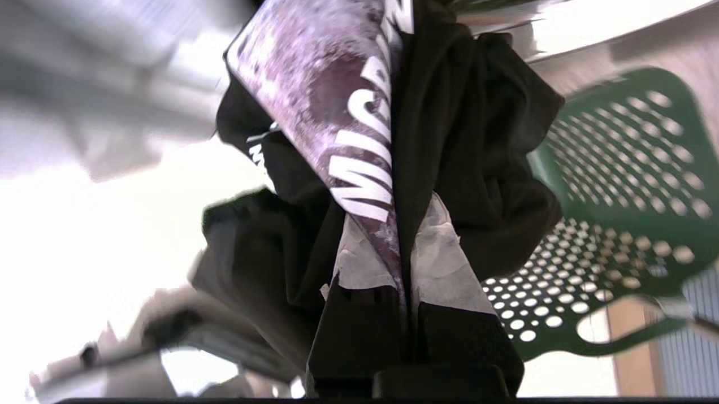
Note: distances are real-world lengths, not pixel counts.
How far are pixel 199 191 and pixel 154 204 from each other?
0.09 m

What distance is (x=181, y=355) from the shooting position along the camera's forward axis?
1.797ft

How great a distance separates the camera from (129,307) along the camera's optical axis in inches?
28.94

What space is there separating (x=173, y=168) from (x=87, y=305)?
325 millimetres

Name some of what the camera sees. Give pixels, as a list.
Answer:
- black printed garment (451, 139)
- green laundry basket (619, 185)

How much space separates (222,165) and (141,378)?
0.38m

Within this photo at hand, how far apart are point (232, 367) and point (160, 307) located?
0.28m

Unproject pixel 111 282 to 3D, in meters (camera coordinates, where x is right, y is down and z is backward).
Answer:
(-0.490, 0.159, -0.729)

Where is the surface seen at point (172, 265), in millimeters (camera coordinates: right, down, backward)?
(-368, 125, -730)

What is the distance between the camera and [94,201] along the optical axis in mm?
715

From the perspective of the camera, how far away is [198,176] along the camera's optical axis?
718mm

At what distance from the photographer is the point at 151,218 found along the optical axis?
721 mm

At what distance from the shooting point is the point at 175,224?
0.72 meters

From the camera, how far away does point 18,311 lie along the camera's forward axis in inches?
28.71

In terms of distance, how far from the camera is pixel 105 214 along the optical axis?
28.23 inches
